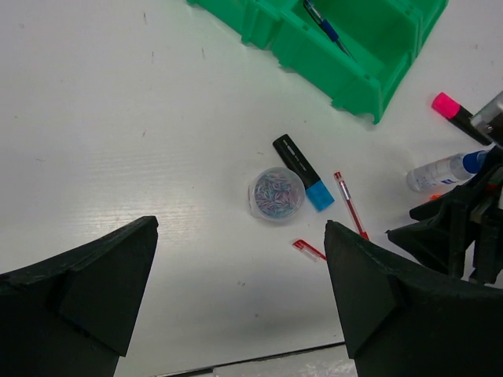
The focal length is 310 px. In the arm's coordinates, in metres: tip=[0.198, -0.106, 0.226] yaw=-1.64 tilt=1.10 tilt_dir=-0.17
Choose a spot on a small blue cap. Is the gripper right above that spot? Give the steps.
Small blue cap: pixel (317, 192)
Where the gripper would land: (208, 243)
Offset right in the image ≈ 0.129 m
Offset up in the image ≈ 0.063 m
Image right, in the arm's axes = (cos(yaw), sin(yaw)) = (cos(-1.64), sin(-1.64)) = (-0.069, -0.998)
Image up, in the arm's axes = (-sin(yaw), cos(yaw)) = (0.998, -0.069)
Move = offset right · image right + offset up · image up = 0.129 · (-0.069, -0.998) + 0.063 · (0.998, -0.069) = (0.054, -0.133) m
Goal = tip + move = (0.198, -0.106) + (0.054, -0.133) = (0.252, -0.239) m
Length of the move = √(0.054² + (-0.133)²) = 0.144 m
Lined up (within 0.02 m)? 0.144 ≥ 0.02, so no
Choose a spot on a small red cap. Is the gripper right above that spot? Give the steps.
Small red cap: pixel (444, 105)
Where the gripper would land: (208, 243)
Offset right in the image ≈ 0.327 m
Offset up in the image ≈ 0.200 m
Image right, in the arm's axes = (cos(yaw), sin(yaw)) = (cos(-1.64), sin(-1.64)) = (-0.069, -0.998)
Image up, in the arm's axes = (-sin(yaw), cos(yaw)) = (0.998, -0.069)
Move = offset right · image right + offset up · image up = 0.327 · (-0.069, -0.998) + 0.200 · (0.998, -0.069) = (0.177, -0.340) m
Goal = tip + move = (0.198, -0.106) + (0.177, -0.340) = (0.375, -0.446) m
Length of the move = √(0.177² + (-0.340)²) = 0.383 m
Lined up (within 0.02 m)? 0.383 ≥ 0.02, so no
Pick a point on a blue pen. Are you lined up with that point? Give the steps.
Blue pen: pixel (324, 23)
Where the gripper would land: (208, 243)
Offset right in the image ≈ 0.135 m
Offset up in the image ≈ 0.283 m
Image right, in the arm's axes = (cos(yaw), sin(yaw)) = (cos(-1.64), sin(-1.64)) = (-0.069, -0.998)
Image up, in the arm's axes = (-sin(yaw), cos(yaw)) = (0.998, -0.069)
Move = offset right · image right + offset up · image up = 0.135 · (-0.069, -0.998) + 0.283 · (0.998, -0.069) = (0.273, -0.154) m
Goal = tip + move = (0.198, -0.106) + (0.273, -0.154) = (0.471, -0.260) m
Length of the move = √(0.273² + (-0.154)²) = 0.313 m
Lined up (within 0.02 m)? 0.313 ≥ 0.02, so no
